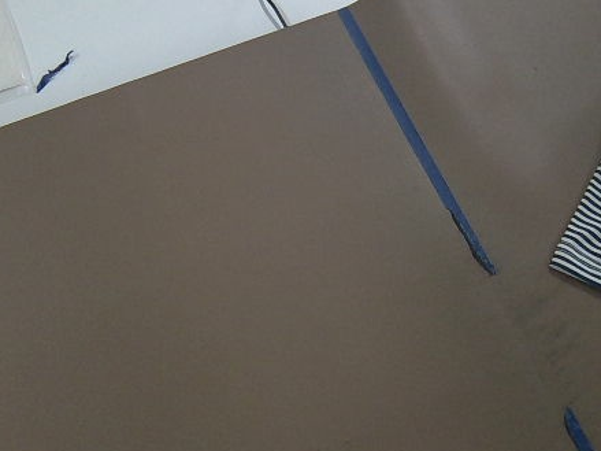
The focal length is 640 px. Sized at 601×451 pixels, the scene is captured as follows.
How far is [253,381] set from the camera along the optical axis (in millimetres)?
433

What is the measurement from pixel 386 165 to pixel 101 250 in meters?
0.225

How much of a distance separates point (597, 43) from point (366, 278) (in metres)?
0.287

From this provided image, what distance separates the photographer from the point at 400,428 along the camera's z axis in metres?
0.426

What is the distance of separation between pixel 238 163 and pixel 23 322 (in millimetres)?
196

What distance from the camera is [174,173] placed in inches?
19.25

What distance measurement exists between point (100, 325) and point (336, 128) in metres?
0.234

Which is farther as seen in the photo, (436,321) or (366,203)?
(366,203)

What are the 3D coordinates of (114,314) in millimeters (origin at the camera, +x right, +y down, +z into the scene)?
(-133, 63, 447)

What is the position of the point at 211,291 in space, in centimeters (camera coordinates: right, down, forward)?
(-6.4, 4.7, 45.6)

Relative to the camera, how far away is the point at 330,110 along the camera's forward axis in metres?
0.513

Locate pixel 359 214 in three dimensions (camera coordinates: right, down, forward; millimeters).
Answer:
(44, -8, 482)

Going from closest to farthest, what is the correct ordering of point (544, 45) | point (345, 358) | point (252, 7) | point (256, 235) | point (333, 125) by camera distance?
point (345, 358)
point (256, 235)
point (333, 125)
point (544, 45)
point (252, 7)

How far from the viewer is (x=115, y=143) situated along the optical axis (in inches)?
19.55

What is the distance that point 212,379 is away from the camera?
0.433 meters

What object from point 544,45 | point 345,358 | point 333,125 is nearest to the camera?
point 345,358

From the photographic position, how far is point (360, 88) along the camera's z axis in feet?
1.711

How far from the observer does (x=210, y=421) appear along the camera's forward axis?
42.3 centimetres

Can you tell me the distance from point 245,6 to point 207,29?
4.9 centimetres

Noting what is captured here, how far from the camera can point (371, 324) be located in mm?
451

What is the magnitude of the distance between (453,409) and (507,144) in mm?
210

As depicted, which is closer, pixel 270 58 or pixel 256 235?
pixel 256 235

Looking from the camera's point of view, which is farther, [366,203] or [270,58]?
[270,58]
